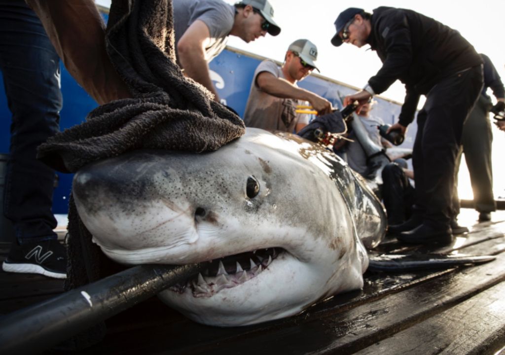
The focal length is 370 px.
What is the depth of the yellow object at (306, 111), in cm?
373.2
